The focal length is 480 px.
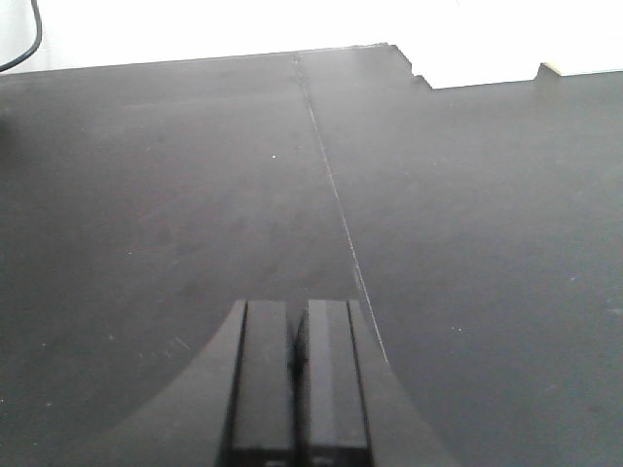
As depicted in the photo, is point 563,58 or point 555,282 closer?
point 555,282

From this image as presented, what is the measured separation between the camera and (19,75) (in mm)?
733

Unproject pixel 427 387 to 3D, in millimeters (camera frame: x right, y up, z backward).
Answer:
(66, -91, -249)

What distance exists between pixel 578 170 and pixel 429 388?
273mm

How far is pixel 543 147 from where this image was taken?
45.5cm

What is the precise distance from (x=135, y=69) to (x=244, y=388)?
0.735 metres

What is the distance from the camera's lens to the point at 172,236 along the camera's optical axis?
376mm

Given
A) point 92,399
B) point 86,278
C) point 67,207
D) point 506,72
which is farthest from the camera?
point 506,72

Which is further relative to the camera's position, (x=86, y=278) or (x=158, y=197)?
(x=158, y=197)

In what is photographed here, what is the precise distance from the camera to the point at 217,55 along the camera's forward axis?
29.85 inches

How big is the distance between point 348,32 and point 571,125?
397 mm

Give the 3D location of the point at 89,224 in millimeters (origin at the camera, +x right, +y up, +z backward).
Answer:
(-174, -10, -398)

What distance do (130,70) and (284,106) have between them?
291mm

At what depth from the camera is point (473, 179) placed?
1.363 ft

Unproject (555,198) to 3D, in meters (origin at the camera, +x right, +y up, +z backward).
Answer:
(0.203, 0.010, -0.385)

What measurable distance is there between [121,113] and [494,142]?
0.430m

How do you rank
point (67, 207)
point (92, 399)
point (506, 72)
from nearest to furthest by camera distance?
point (92, 399)
point (67, 207)
point (506, 72)

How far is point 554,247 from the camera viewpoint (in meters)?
0.337

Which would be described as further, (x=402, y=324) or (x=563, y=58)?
(x=563, y=58)

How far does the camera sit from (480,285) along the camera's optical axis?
0.309m

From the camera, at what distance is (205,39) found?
29.29 inches

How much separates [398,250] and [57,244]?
26.0 cm

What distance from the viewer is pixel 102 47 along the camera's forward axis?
729 millimetres
